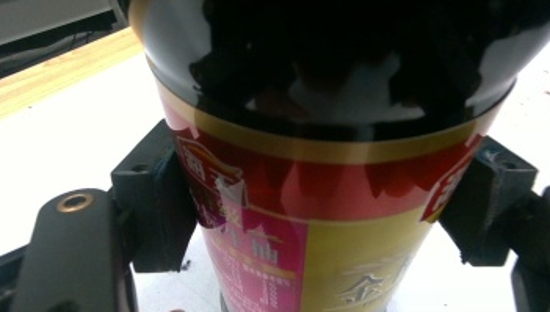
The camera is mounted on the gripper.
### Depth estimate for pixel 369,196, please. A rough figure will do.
61 mm.

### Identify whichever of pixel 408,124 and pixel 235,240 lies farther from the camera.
Pixel 235,240.

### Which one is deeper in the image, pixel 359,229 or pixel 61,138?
Pixel 61,138.

